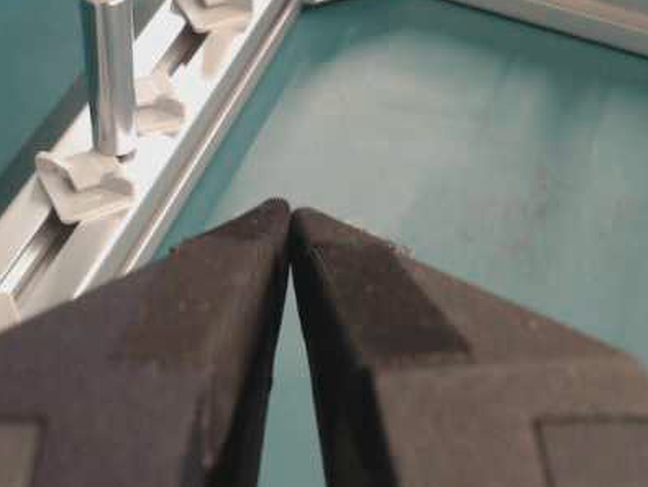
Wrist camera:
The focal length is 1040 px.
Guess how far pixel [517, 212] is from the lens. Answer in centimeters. The distance from the camera to pixel [517, 212] is 31.4 centimeters.
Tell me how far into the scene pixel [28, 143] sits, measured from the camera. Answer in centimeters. Along the camera's viewing axis, pixel [28, 143] is 31.2 centimeters out.
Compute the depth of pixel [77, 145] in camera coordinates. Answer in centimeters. Pixel [77, 145] appears at a camera distance of 27.1 centimeters.
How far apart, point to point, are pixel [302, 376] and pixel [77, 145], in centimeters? A string stretched from pixel [302, 376] to pixel [77, 145] would measure 8.4 centimeters.
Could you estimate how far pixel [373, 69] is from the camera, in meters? Relative to the camera, pixel [373, 69] sits at a depth of 0.350 meters.
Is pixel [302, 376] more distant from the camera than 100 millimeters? Yes
